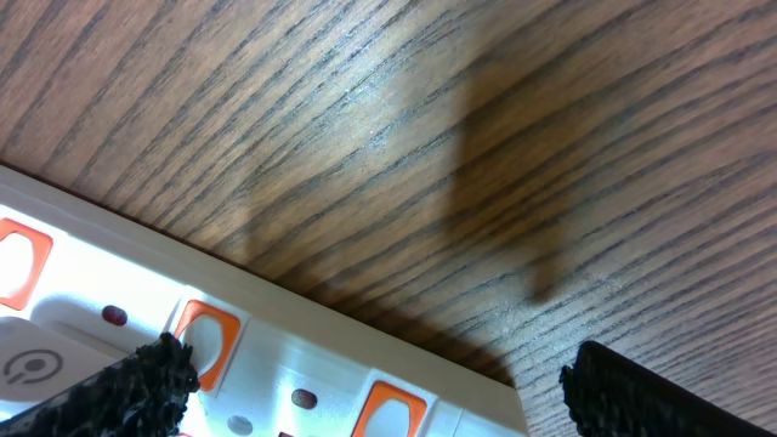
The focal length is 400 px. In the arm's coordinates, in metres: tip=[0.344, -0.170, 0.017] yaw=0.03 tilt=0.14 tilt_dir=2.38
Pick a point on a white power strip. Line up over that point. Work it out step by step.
White power strip: pixel (308, 375)
Going straight down, the gripper lands at: (394, 304)
Error right in the picture ~ -0.020 m
Error up in the picture ~ -0.008 m
Picture right, in the arm's axes = (cos(yaw), sin(yaw)) = (cos(0.03), sin(0.03)) = (1.000, 0.030)
Picture up, in the arm's axes = (-sin(yaw), cos(yaw)) = (-0.030, 1.000)
Move = error right * picture right + error up * picture up = -0.020 * (1.000, 0.030) + (-0.008) * (-0.030, 1.000) = (-0.020, -0.009) m
New position = tip + move = (0.344, -0.170) + (-0.020, -0.009) = (0.324, -0.179) m
Length of the move = sqrt((-0.020)**2 + (-0.009)**2) = 0.022 m
Lined up to begin with (within 0.02 m)? 0.022 >= 0.02, so no
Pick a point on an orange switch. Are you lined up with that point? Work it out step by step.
Orange switch: pixel (41, 242)
Going straight down, the gripper lands at: (394, 304)
Error right in the picture ~ -0.089 m
Error up in the picture ~ 0.025 m
Picture right, in the arm's axes = (cos(yaw), sin(yaw)) = (cos(0.03), sin(0.03)) = (1.000, 0.030)
Picture up, in the arm's axes = (-sin(yaw), cos(yaw)) = (-0.030, 1.000)
Move = error right * picture right + error up * picture up = -0.089 * (1.000, 0.030) + 0.025 * (-0.030, 1.000) = (-0.090, 0.022) m
New position = tip + move = (0.344, -0.170) + (-0.090, 0.022) = (0.254, -0.148) m
Length of the move = sqrt((-0.090)**2 + 0.022**2) = 0.093 m
Lined up (within 0.02 m)? 0.093 >= 0.02, so no
